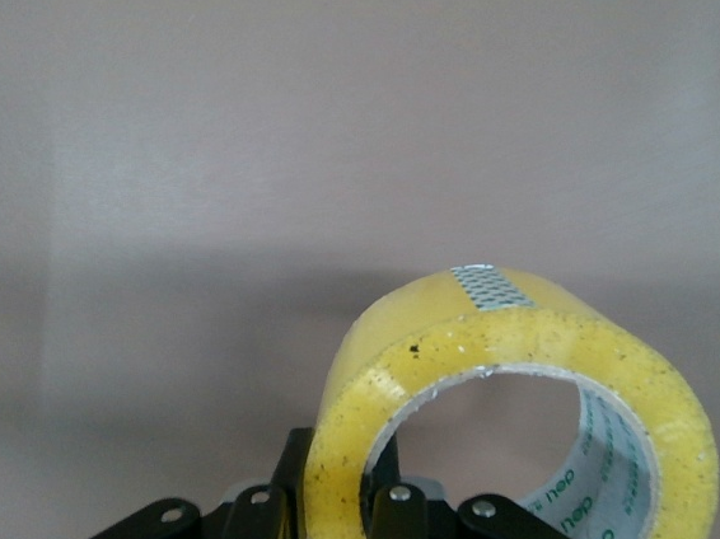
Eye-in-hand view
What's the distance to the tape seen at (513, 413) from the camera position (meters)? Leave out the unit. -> 0.283
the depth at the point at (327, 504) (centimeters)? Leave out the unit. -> 12.9
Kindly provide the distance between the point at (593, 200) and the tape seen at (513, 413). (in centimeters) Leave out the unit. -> 13.0
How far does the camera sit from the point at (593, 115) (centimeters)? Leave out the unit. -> 26.5
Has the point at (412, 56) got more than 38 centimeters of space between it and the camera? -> No
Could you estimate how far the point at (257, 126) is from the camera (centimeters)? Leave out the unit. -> 30.5
